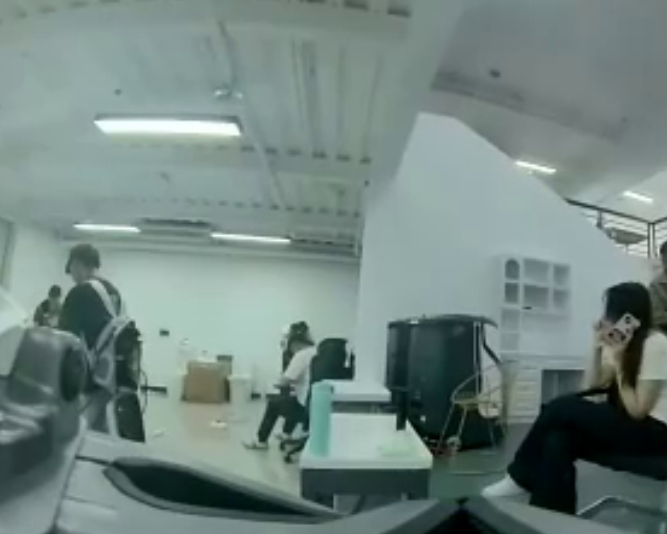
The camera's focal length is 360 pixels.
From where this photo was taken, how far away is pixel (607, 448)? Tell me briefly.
0.95 m.
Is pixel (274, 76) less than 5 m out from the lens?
Yep
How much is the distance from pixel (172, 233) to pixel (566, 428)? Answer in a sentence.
My estimate is 5.85 m.
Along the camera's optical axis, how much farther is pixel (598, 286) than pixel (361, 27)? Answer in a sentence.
Depth difference is 1.88 m.
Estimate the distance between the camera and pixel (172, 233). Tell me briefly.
5.78 m, roughly.
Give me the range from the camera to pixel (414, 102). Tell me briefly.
2.25 m from the camera.
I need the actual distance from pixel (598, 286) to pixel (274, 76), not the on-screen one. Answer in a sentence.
It comes to 4.17 m.
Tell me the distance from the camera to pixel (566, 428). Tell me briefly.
1.08 m from the camera.
